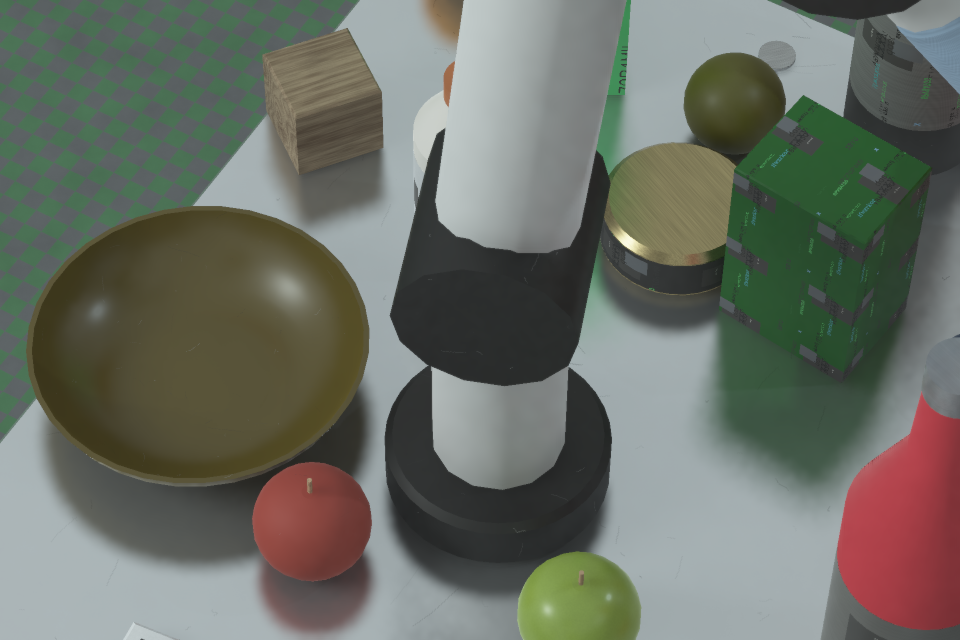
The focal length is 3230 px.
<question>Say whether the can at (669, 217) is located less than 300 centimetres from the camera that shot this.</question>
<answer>Yes</answer>
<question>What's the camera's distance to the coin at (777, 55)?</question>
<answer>185 centimetres</answer>
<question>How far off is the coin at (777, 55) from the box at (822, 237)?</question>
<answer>24 centimetres</answer>
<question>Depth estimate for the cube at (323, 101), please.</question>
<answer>177 centimetres</answer>
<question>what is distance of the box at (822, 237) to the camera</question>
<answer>164 centimetres</answer>
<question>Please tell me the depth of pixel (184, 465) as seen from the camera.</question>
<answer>167 centimetres</answer>
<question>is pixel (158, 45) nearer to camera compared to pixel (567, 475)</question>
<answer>No</answer>
